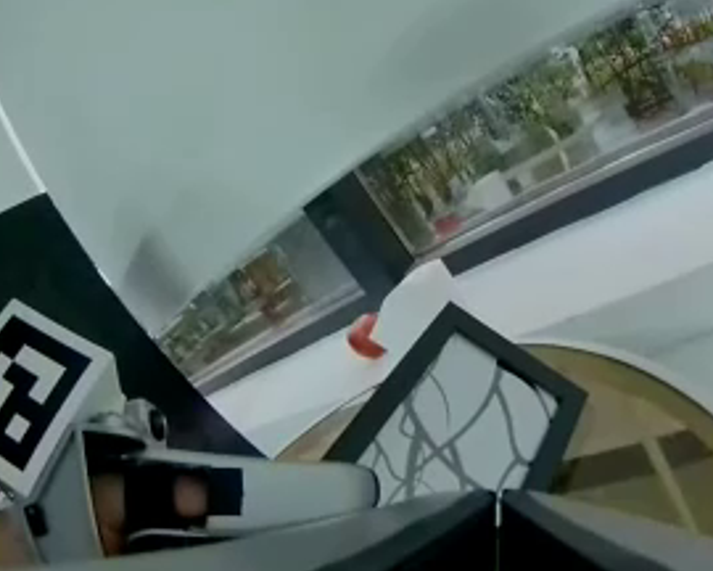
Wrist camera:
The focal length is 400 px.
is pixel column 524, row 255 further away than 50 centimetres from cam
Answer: Yep.
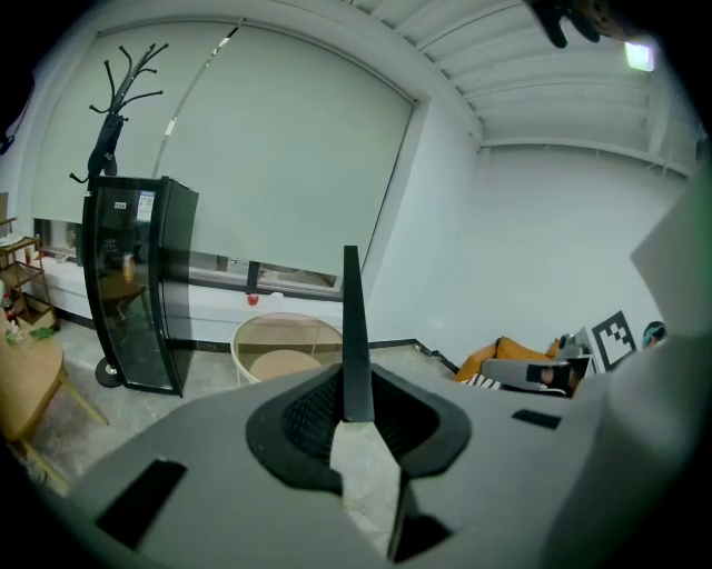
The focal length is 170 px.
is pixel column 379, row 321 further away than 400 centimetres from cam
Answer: Nope.
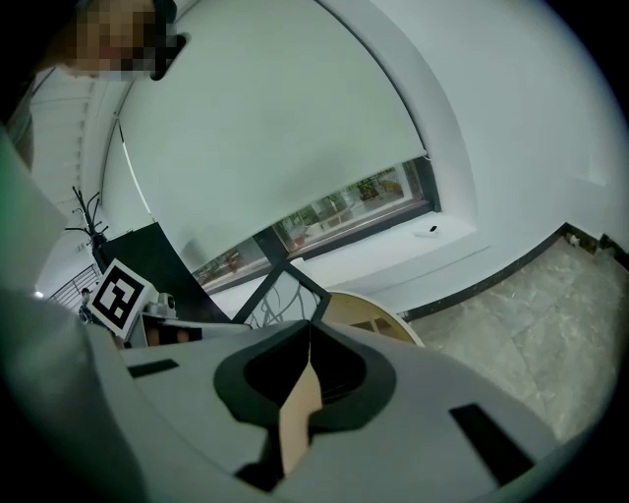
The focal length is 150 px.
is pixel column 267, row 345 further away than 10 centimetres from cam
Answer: Nope.
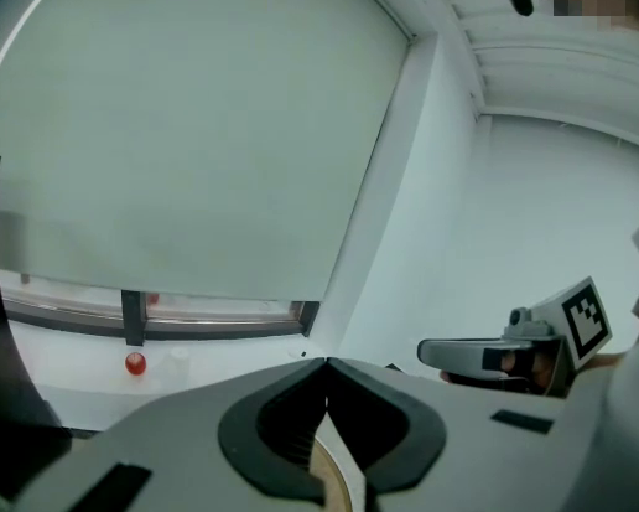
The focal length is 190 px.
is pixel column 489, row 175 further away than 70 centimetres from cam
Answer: Yep.
